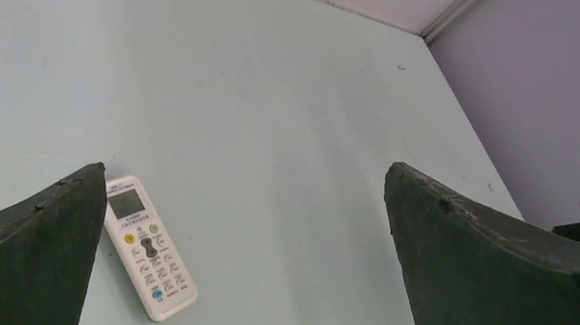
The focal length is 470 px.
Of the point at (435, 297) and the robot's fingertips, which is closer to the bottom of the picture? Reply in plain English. The point at (435, 297) is nearer the bottom of the picture than the robot's fingertips.
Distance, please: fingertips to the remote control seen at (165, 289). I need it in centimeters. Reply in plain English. Distance from the fingertips to the remote control seen at (165, 289): 29cm.
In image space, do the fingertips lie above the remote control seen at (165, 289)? Yes.
